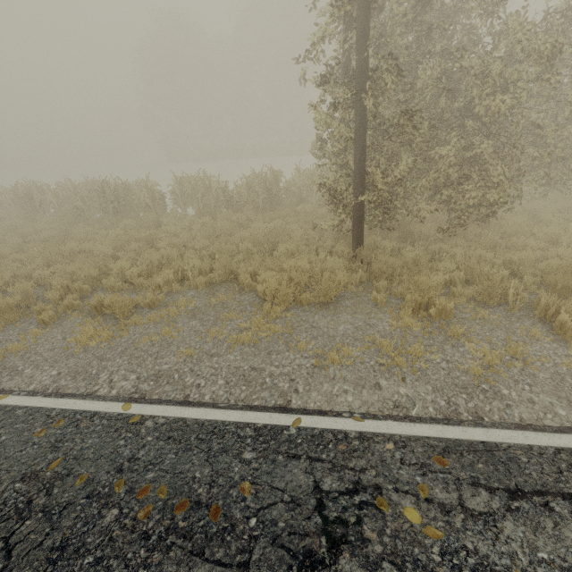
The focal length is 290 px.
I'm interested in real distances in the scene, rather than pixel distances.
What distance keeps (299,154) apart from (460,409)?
3423 cm

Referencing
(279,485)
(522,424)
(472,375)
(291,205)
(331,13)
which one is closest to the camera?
(279,485)

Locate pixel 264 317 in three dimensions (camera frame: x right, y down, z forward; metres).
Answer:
(-0.42, 0.64, 5.74)

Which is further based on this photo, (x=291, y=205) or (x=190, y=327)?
(x=291, y=205)

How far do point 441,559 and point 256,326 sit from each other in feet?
12.8

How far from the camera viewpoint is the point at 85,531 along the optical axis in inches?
105

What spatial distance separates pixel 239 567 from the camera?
2.36 m

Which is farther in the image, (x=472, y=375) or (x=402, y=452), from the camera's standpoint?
(x=472, y=375)

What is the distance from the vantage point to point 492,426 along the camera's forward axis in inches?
129

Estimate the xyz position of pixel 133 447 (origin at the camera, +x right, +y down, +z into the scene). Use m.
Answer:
(-1.81, 1.92, 3.40)

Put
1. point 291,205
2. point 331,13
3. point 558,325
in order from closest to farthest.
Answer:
point 558,325 < point 331,13 < point 291,205

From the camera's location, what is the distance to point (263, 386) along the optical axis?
4227 mm

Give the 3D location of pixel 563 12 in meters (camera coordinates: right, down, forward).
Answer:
(6.21, -6.13, 6.40)

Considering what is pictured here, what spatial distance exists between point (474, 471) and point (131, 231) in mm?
10962

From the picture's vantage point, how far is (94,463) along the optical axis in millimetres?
3260

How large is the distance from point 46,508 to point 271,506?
2.28m

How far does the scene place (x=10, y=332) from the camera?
20.2 ft

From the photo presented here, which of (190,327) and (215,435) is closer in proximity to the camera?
(215,435)

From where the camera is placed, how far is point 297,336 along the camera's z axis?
5172 millimetres

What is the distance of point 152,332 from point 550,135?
10.5 metres

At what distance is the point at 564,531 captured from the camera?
2.39 meters

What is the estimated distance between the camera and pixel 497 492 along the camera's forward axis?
8.80ft
